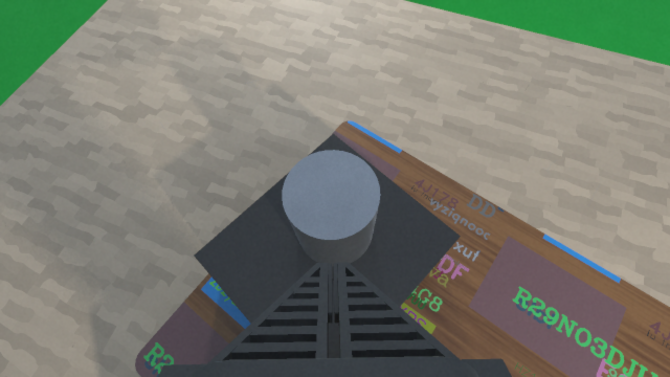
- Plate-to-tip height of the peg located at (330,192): 63 mm
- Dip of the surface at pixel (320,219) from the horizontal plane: 0°
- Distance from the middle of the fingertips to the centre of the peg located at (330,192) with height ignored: 47 mm
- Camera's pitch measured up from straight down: 25°
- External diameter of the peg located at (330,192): 53 mm
